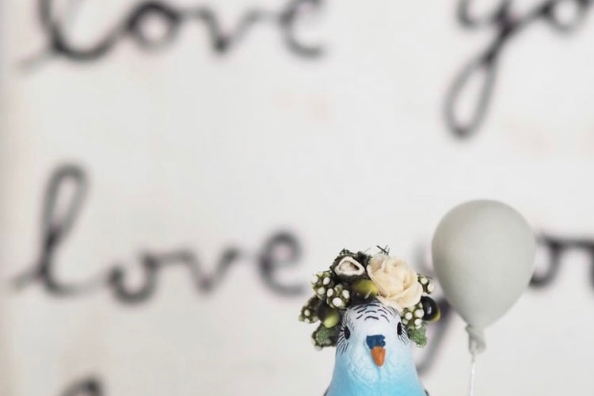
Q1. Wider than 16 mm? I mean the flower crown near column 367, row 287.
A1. Yes.

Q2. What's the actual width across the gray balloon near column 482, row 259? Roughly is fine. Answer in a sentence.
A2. To grasp the gray balloon near column 482, row 259, the gripper must open about 30 mm.

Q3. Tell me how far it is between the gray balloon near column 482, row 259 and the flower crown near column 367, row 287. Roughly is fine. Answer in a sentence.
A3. The flower crown near column 367, row 287 lies at a distance from the gray balloon near column 482, row 259 of about 34 mm.

